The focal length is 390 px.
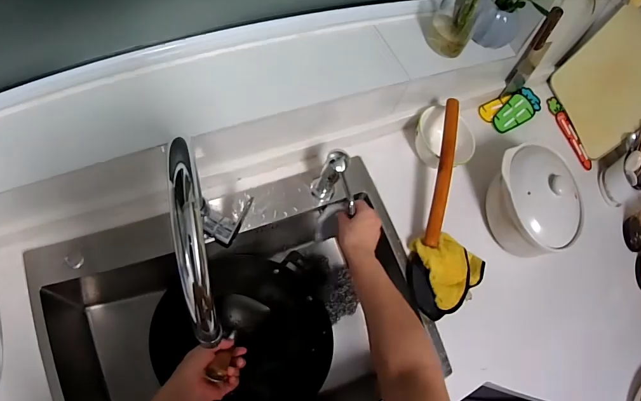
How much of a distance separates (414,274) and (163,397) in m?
0.446

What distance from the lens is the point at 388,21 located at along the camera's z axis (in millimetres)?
688

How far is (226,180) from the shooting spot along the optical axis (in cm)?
65.6

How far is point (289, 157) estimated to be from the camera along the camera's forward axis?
2.295 ft

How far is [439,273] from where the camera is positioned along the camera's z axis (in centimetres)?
64.3

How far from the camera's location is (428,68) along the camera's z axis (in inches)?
26.58

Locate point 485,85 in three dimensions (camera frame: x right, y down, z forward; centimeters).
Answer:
(40.8, -25.7, 85.4)

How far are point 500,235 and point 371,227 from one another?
28.8 centimetres

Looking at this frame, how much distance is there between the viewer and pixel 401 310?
18.83 inches

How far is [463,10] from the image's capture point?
62.9cm

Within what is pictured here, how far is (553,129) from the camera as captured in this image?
89.8 centimetres

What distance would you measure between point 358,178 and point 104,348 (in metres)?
0.601

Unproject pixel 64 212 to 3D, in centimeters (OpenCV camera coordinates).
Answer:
(-40.4, 2.9, 52.9)

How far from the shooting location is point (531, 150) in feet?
2.203

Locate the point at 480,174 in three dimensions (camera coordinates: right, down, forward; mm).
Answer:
(343, -46, 784)
